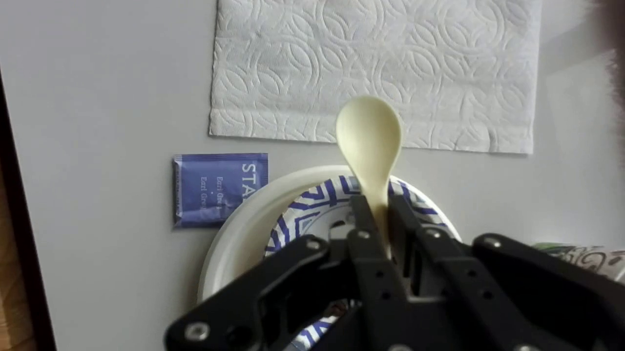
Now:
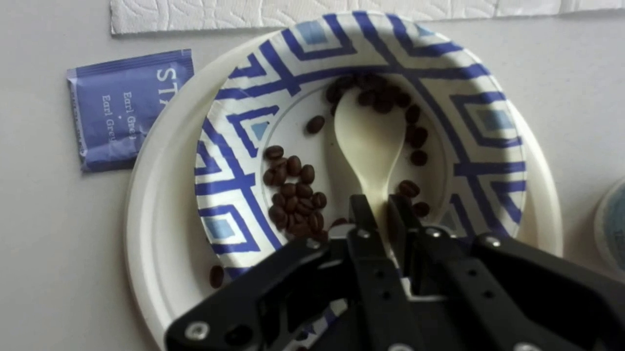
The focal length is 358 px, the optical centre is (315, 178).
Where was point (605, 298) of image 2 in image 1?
on the gripper
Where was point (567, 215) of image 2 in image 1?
hidden
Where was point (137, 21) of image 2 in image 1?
[230, 128]
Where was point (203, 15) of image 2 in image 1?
[277, 130]
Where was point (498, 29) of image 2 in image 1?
[456, 157]
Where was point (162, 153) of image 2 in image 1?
[247, 221]
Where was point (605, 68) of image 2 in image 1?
[512, 184]
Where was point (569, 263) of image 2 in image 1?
on the gripper
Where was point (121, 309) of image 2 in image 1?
hidden
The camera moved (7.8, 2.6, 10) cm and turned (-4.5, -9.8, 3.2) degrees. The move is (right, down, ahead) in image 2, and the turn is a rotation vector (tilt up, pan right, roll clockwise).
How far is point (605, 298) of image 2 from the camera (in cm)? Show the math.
Match in image 1: it moves with the camera, so can't triangulate
Depth by eye ~ 9.3 cm
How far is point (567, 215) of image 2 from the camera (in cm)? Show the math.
Match in image 1: hidden, so can't triangulate
Depth by eye ~ 18.6 cm
